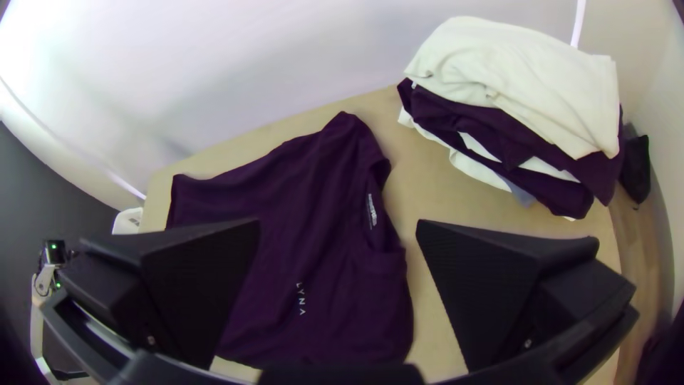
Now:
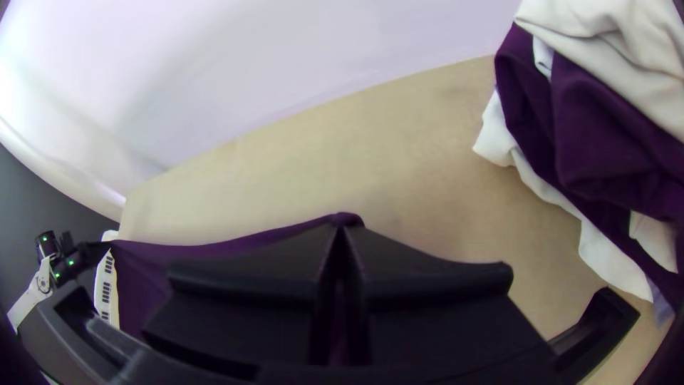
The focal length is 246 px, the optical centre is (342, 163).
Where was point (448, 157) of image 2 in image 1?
[389, 127]
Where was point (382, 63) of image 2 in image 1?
[360, 83]
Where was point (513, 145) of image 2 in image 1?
[410, 116]
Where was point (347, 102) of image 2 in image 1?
[341, 104]
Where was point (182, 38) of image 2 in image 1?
[238, 59]
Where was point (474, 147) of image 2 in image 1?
[398, 120]
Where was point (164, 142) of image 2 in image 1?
[199, 131]
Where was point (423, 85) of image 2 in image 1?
[380, 96]
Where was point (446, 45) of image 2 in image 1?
[399, 72]
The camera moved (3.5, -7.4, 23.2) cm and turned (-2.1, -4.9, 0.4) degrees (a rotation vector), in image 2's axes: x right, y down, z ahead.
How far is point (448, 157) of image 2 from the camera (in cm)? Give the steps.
In image 1: (389, 127)
Lens distortion: too large to triangulate
Depth ≈ 17.9 cm
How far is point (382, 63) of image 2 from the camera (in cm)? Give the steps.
In image 1: (360, 83)
Lens distortion: too large to triangulate
Depth ≈ 32.5 cm
